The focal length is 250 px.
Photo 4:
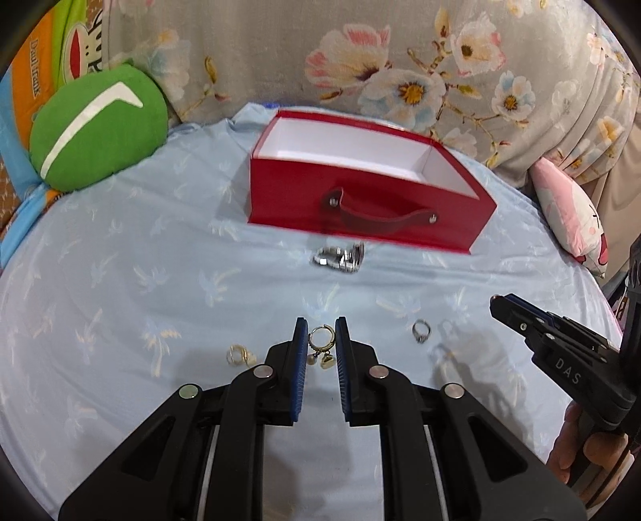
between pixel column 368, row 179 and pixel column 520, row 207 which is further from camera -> Pixel column 520, row 207.
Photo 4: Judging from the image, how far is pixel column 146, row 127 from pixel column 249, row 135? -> 242 millimeters.
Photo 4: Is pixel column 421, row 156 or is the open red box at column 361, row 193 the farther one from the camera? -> Pixel column 421, row 156.
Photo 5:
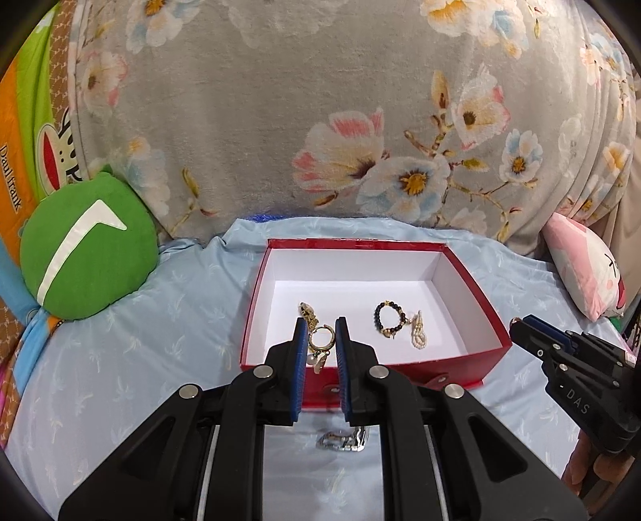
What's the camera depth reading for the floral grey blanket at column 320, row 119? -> 391 millimeters.
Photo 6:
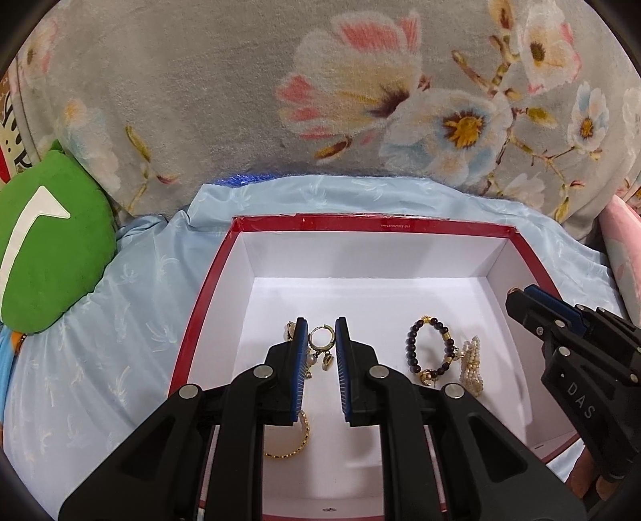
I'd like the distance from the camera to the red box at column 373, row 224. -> 238 millimeters.
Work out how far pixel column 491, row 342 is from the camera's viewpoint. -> 222 millimeters.
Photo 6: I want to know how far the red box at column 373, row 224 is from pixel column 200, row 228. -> 248 millimeters.
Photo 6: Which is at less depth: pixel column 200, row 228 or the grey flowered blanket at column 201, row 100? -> The grey flowered blanket at column 201, row 100.
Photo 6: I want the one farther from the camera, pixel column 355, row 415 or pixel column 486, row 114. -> Pixel column 486, row 114.
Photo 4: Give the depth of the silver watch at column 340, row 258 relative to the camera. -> 263 millimeters.
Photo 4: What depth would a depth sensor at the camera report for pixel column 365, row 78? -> 448 millimeters.
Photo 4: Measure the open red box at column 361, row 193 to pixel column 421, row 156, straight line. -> 299 millimeters.
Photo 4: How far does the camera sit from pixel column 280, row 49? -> 378 millimeters.
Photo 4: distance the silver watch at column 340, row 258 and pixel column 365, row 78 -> 459 millimeters.
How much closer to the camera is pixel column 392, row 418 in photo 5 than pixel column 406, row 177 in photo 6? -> 288 millimeters.
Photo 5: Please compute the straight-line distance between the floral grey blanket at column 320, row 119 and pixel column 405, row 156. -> 186 millimeters.
